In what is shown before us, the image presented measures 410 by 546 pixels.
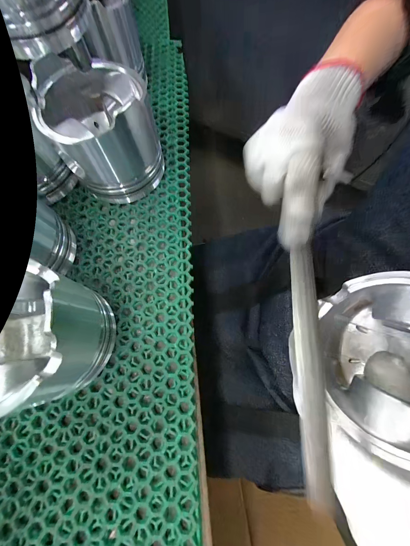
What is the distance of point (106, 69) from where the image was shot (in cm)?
19.0

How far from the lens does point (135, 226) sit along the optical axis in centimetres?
22.8

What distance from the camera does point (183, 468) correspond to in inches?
6.47

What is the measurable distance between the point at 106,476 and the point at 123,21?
0.42 m

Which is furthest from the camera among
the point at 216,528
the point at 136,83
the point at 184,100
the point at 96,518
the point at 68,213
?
the point at 216,528

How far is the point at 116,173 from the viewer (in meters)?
0.21

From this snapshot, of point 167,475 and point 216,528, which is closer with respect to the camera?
point 167,475

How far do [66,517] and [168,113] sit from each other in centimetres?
39.2

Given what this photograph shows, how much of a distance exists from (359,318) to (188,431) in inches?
6.14

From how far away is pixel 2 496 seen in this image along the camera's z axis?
160 mm

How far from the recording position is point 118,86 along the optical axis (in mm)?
187

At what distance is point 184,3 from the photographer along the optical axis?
73.1cm

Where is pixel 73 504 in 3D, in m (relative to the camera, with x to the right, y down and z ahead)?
(-0.095, 0.168, 0.160)

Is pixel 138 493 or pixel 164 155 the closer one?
pixel 138 493

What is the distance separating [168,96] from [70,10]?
0.393 ft

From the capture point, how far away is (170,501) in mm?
158

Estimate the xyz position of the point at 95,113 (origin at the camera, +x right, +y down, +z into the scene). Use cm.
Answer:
(-11.1, -16.1, 22.4)

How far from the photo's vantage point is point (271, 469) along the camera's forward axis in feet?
0.97

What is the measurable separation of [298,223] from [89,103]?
0.752ft

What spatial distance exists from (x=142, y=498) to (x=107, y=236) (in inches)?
8.57

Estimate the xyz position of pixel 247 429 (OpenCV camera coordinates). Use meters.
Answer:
(0.060, 0.223, 0.317)

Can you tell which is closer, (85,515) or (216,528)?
(85,515)

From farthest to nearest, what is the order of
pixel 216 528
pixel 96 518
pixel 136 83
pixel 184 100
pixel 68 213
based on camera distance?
pixel 216 528 > pixel 184 100 > pixel 68 213 > pixel 136 83 > pixel 96 518
